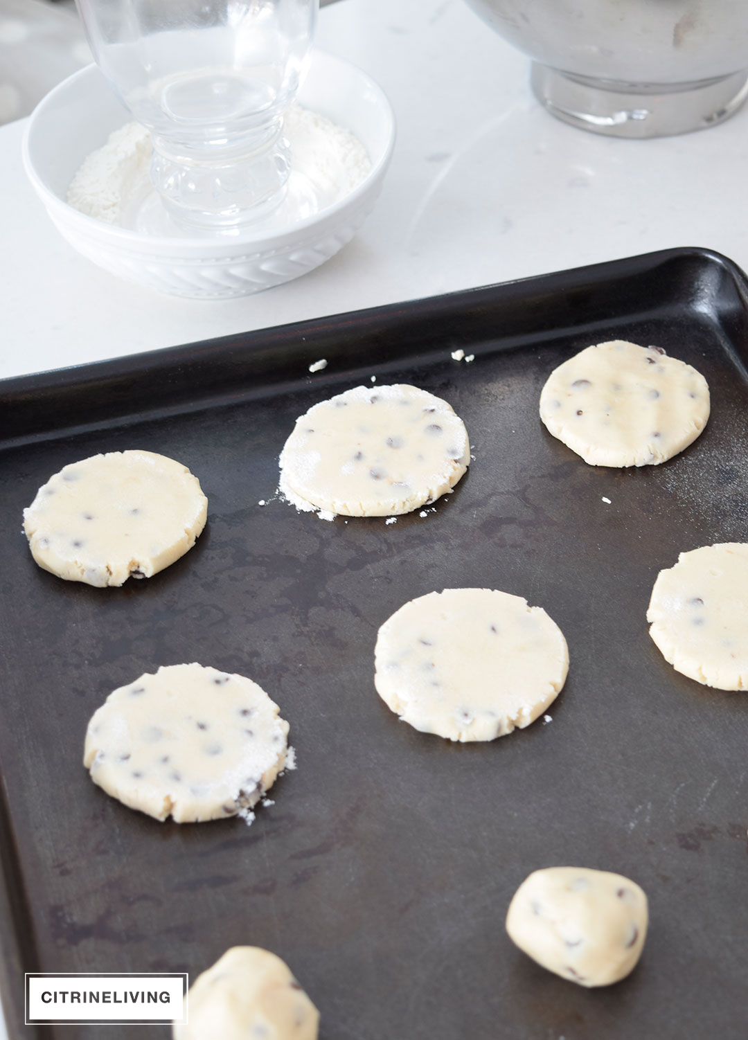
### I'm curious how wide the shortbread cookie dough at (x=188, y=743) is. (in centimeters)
6.7 cm

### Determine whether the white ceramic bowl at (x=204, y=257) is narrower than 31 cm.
Yes.

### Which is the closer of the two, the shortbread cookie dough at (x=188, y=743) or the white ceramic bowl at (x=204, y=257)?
That's the shortbread cookie dough.

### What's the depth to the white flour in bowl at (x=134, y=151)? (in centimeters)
Estimated at 67.9 cm.

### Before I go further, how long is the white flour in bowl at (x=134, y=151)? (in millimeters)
It comes to about 129 mm.

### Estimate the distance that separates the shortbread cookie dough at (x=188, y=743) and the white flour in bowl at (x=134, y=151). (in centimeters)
29.1 cm or so.

